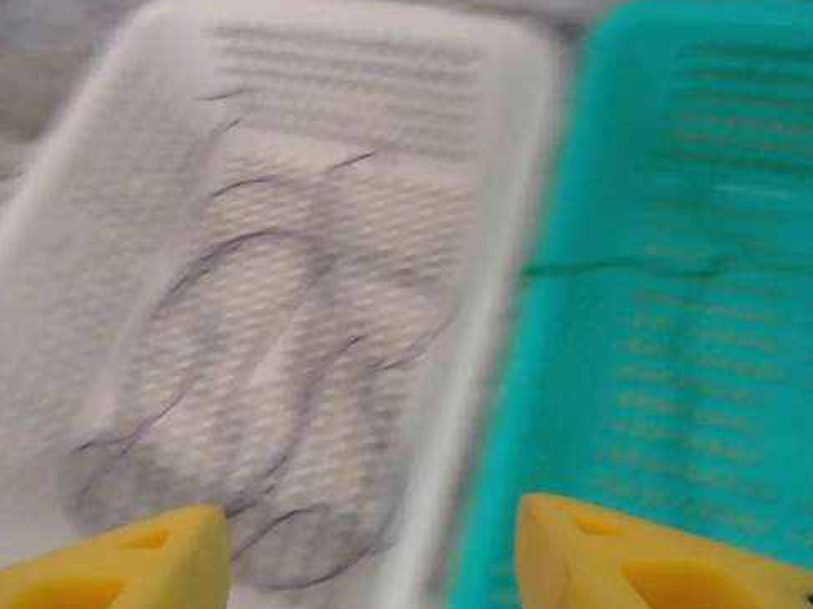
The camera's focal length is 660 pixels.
In this image, would the white basket at pixel 373,135 be right or left of the teal basket at pixel 702,378?
A. left
B. right
A
On the screen, to get to the teal basket at pixel 702,378, which vertical direction does the white basket at pixel 373,135 need to take?
A. up
B. down
B
